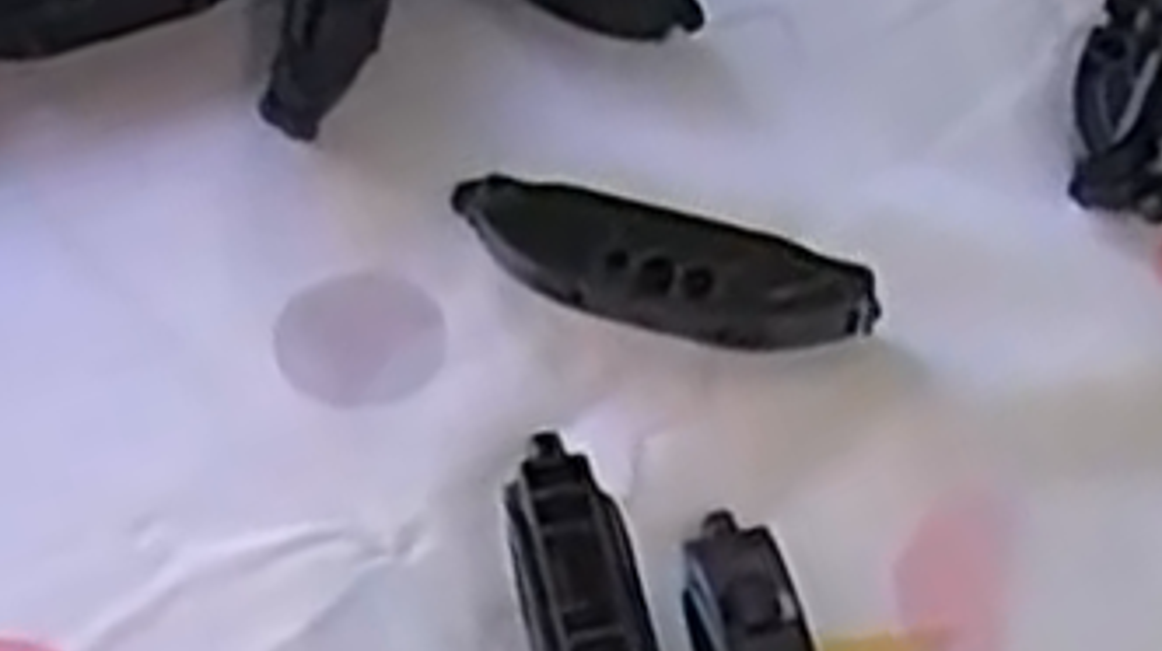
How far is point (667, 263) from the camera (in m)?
0.43
